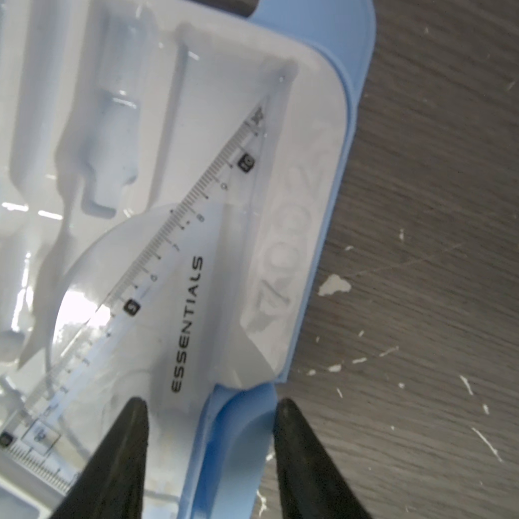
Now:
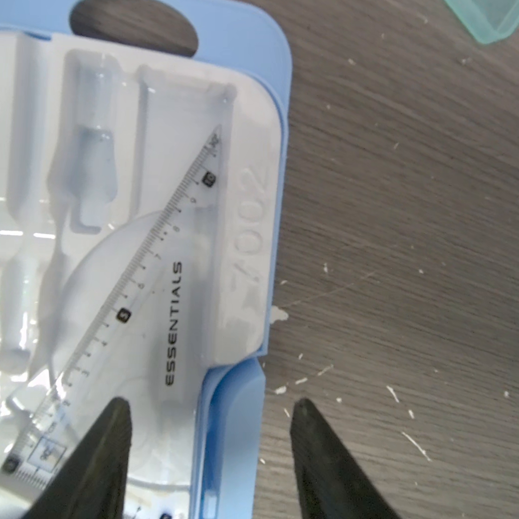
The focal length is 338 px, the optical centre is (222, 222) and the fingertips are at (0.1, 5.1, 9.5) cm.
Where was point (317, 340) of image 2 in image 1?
[382, 317]
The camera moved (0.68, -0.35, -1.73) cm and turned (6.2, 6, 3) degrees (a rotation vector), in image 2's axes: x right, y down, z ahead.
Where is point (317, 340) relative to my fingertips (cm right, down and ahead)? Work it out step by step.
In image 1: (382, 317)
Lens distortion: small
With the camera's turn undone = (382, 317) rotated by (-6.2, -6, -3) degrees = (351, 345)
Disparity in x = 351 − 317 = 34 px
Pixels from centre = 351 − 222 = 129 px
Depth = (focal length × move right − pixels from centre × move ahead) / disparity = (338 × 0.68 − 129 × (-1.73)) / 34 = (229.84 − (-223.17)) / 34 = 453.01 / 34 = 13.3 cm
Right of the camera ≈ 3.8 cm
Down from the camera ≈ 4.3 cm
Offset = (right, down, depth) − fingertips = (3.8, 4.3, 13.3) − (0.1, 5.1, 9.5) = (3.7, -0.8, 3.8) cm
Between the fingers? no
